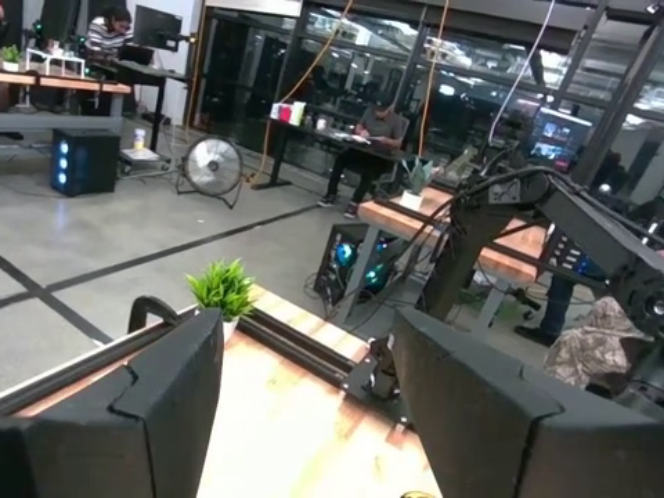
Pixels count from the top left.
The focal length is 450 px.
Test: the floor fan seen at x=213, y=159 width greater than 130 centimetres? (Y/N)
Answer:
N.
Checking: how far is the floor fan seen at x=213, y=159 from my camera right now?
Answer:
4738 millimetres.
